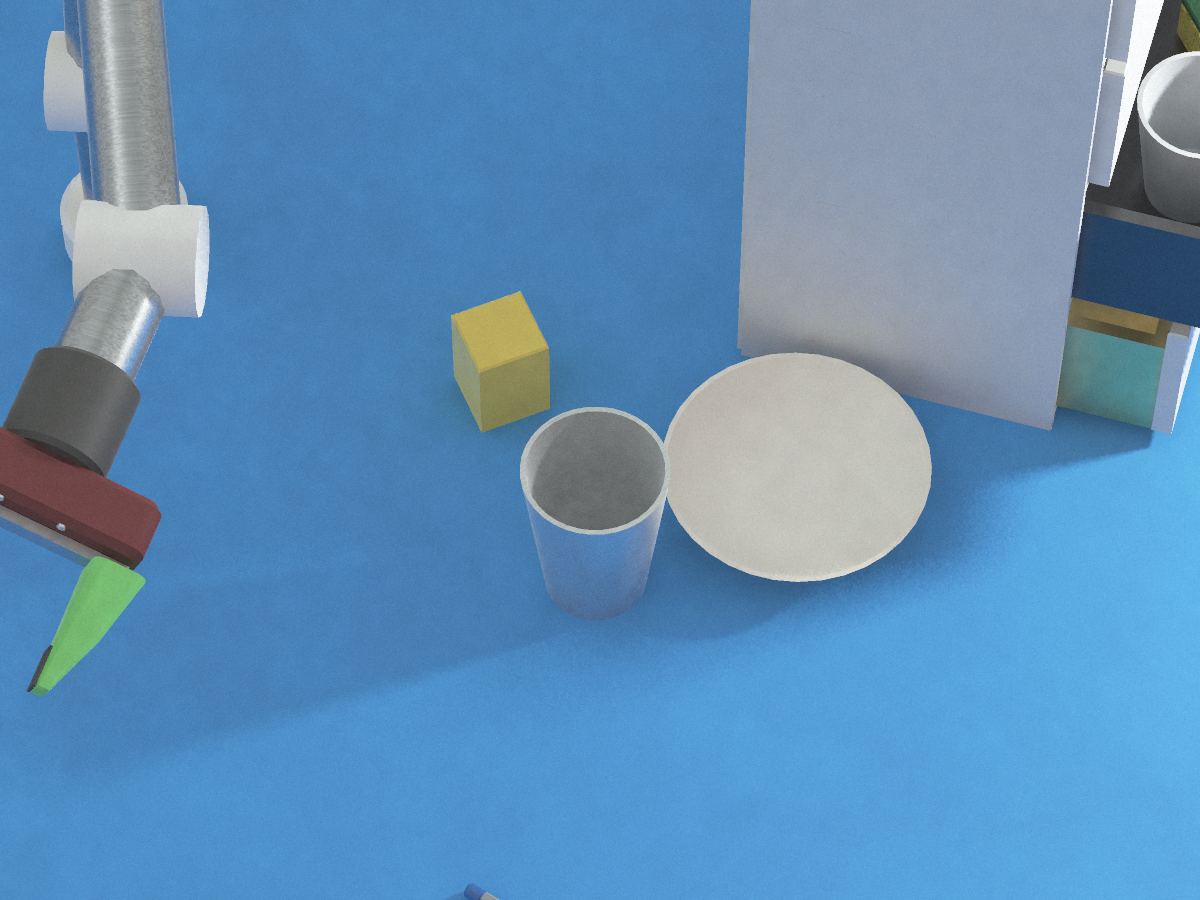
Is the cup @ 595,507 less than 20 feet out from the lens? (Y/N)
=> Y
In this picture, how far from the camera is the block @ 501,361?
=> About 9.3 feet from the camera.
At what distance from the camera does the bowl @ 797,467 appear?
=> Maybe 9.4 feet.
